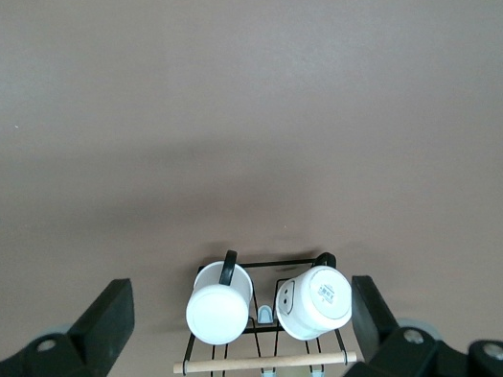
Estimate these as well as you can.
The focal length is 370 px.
Q: Is the cup at pixel (217, 307) found on the right side of the jaws from the camera's view?
(A) No
(B) Yes
A: A
Q: What's the gripper-frame vertical offset between the gripper's line and the cup at pixel (217, 307)?
(A) up: 8 inches
(B) down: 8 inches
A: B
Q: Ignoring left-right and up-down, how far ahead of the fingers along the gripper's pointing direction is the cup at pixel (217, 307)?
(A) 7 inches
(B) 4 inches
(C) 13 inches
(D) 23 inches
A: C
